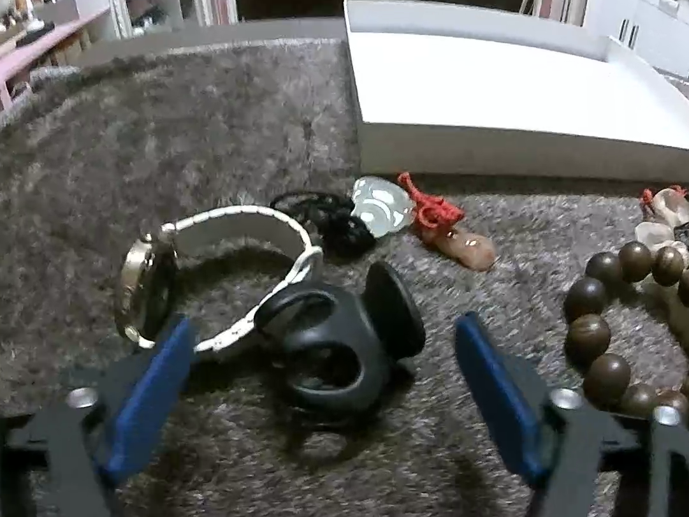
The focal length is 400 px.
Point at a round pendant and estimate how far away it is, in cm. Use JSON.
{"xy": [384, 206], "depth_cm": 18.4}
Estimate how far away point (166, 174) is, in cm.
21.3
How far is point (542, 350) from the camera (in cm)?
13.2
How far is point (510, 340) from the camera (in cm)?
13.7
